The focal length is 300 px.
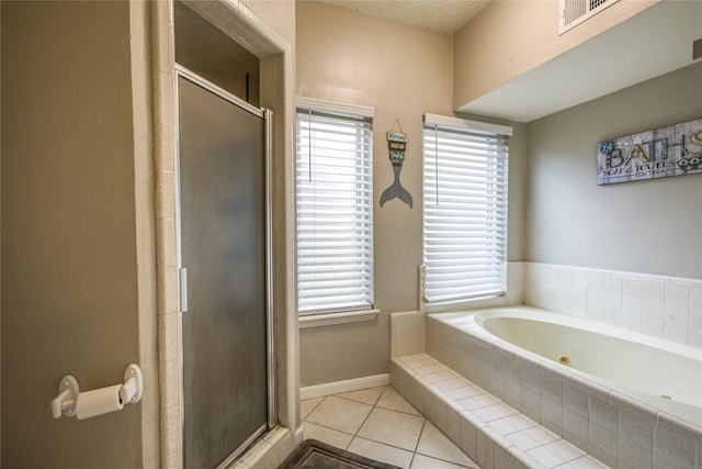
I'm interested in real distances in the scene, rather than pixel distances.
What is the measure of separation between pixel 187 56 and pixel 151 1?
1052 mm

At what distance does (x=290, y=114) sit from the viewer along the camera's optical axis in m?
1.53

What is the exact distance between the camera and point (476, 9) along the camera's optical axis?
2.15 m

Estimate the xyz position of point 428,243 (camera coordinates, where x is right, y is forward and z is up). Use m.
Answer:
(0.63, 2.45, -0.07)

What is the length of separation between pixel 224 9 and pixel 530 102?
7.09ft

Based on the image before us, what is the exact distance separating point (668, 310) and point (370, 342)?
186cm

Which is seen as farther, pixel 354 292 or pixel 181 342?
pixel 354 292

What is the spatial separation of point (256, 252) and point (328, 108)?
120cm

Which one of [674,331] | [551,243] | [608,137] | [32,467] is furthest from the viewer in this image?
[551,243]

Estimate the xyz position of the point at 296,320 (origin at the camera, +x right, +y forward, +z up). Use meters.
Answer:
(-0.29, 1.59, -0.45)

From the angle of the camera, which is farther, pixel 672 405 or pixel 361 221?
pixel 361 221

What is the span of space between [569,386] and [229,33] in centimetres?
217

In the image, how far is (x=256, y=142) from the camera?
1416mm

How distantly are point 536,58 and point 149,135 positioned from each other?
202 cm

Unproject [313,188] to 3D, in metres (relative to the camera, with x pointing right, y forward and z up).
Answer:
(-0.26, 2.11, 0.32)

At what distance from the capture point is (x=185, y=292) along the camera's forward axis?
1.05 metres

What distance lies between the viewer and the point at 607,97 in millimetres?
2113

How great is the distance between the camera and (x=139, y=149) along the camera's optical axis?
0.86m

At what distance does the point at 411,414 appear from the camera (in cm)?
197

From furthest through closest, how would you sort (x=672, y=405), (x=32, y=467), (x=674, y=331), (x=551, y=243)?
1. (x=551, y=243)
2. (x=674, y=331)
3. (x=672, y=405)
4. (x=32, y=467)

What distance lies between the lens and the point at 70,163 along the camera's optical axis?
31.6 inches

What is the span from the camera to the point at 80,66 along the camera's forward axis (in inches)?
31.5
